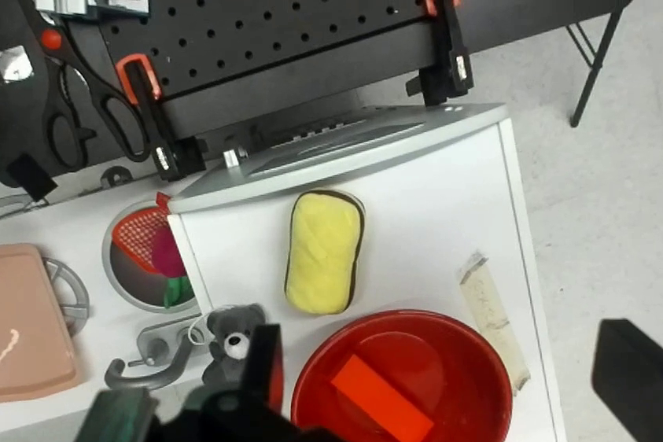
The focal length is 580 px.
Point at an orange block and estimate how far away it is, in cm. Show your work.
Pixel: (384, 400)
Edge pixels: (370, 418), (395, 389)
Apparent size = sqrt((395 - 370)^2 + (418 - 389)^2) = 38 px
True size: about 3.0 cm
Depth = focal length * true size / apparent size = 580 * 3.0 / 38 = 45.8 cm
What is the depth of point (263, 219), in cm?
42.3
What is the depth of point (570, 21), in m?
0.511
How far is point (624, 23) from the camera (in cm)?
119.6
